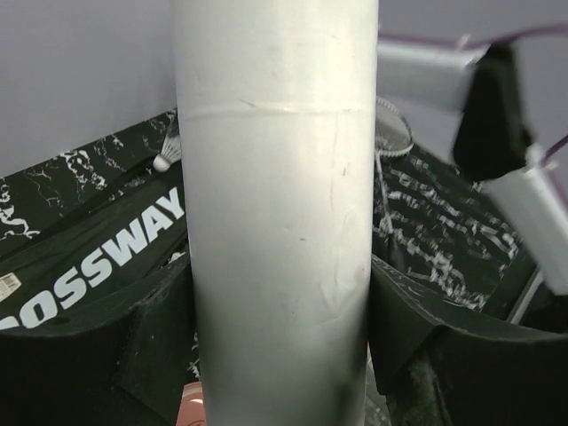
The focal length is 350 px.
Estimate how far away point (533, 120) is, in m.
0.67
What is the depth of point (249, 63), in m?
0.09
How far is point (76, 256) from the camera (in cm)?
50.5
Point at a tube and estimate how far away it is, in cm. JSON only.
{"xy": [275, 177], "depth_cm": 9.3}
